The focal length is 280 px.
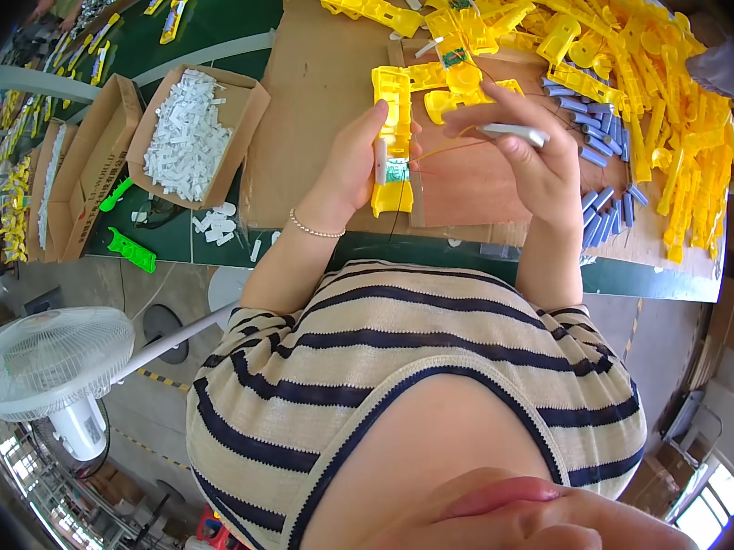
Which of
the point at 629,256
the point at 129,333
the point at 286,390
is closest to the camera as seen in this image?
the point at 286,390

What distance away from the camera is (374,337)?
0.718ft

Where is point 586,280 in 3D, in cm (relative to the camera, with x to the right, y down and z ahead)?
(40.6, 0.9, 40.5)

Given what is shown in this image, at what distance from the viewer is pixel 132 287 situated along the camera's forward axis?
111.2 centimetres

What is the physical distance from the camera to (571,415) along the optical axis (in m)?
0.154

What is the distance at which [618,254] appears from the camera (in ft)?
1.269

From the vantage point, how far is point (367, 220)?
0.414 m

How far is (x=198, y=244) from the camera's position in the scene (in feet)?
1.434

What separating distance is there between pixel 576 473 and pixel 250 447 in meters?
0.236

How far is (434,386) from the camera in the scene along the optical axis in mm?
185

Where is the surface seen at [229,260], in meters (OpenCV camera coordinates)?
(-0.236, -0.026, 0.443)

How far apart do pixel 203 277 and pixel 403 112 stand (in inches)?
49.12

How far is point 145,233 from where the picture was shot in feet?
1.435

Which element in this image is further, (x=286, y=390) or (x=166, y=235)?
(x=166, y=235)

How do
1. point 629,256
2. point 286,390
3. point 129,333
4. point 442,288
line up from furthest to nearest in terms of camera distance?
point 629,256 > point 129,333 > point 442,288 > point 286,390

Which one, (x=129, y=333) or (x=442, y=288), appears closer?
(x=442, y=288)

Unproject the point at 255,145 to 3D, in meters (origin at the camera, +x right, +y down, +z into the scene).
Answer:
(-0.180, -0.208, 0.393)

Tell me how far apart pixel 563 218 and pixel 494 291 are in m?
0.101

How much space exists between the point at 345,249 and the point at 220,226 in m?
0.220

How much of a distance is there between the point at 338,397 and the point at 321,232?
17.1 centimetres

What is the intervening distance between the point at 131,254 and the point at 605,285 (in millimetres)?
973

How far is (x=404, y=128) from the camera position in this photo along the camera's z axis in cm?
27.8
